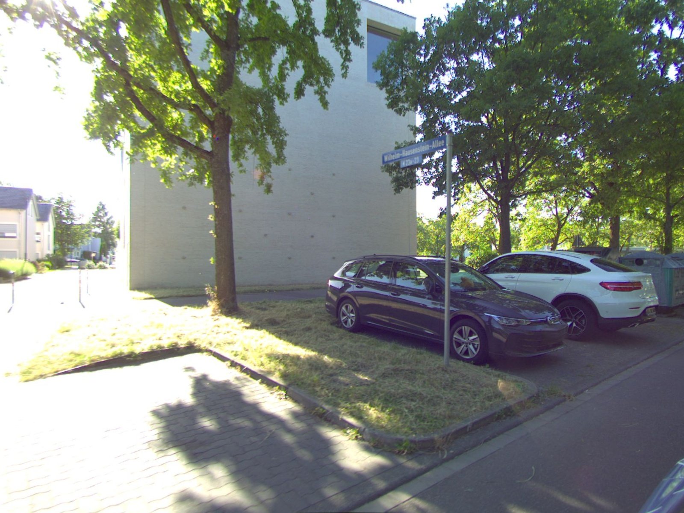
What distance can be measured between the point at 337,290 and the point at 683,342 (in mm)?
6428

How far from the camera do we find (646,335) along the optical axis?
26.2 ft

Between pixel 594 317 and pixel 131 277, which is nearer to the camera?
pixel 594 317

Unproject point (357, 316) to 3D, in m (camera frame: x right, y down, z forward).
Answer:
(0.29, 1.09, 7.96)

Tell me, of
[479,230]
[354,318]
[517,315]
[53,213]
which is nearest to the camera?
[517,315]

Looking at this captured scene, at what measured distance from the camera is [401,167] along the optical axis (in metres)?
16.5

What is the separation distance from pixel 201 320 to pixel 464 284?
486 cm

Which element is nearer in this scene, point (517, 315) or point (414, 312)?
point (517, 315)

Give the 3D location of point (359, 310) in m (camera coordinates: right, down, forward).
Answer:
(0.33, 0.97, 7.91)

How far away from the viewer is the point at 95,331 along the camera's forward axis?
7.14m

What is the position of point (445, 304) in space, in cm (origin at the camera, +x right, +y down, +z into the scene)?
(155, 68, 629)

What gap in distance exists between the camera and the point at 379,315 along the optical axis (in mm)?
7428

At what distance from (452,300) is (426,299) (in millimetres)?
501

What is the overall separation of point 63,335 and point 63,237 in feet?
275

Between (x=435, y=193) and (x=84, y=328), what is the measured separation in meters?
13.4

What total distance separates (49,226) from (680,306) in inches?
3162

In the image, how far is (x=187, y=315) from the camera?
8713 millimetres

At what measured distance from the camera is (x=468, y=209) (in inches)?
1116

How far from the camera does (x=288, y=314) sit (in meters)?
8.66

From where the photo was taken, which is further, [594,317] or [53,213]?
[53,213]

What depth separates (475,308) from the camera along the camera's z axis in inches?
235

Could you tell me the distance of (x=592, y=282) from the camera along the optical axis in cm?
755

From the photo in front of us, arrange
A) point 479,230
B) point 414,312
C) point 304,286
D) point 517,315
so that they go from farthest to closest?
1. point 479,230
2. point 304,286
3. point 414,312
4. point 517,315
